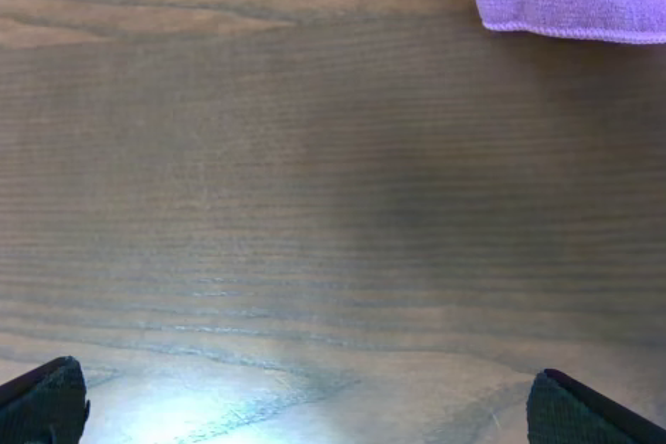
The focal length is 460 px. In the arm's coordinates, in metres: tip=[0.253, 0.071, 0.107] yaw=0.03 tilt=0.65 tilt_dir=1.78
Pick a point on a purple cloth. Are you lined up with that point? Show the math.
Purple cloth: pixel (631, 12)
Where the gripper would land, going straight down: (340, 364)
Gap right in the image ≈ 0.134 m
Gap up in the image ≈ 0.157 m
Image right, in the arm's axes = (cos(yaw), sin(yaw)) = (cos(0.03), sin(0.03)) = (1.000, 0.030)
Image up, in the arm's axes = (-sin(yaw), cos(yaw)) = (-0.030, 1.000)
Move = gap right × image right + gap up × image up = 0.134 × (1.000, 0.030) + 0.157 × (-0.030, 1.000) = (0.129, 0.161) m
New position = tip + move = (0.253, 0.071) + (0.129, 0.161) = (0.382, 0.232) m
Length of the move = √(0.129² + 0.161²) = 0.206 m
Lined up (within 0.02 m)? 0.206 ≥ 0.02, so no
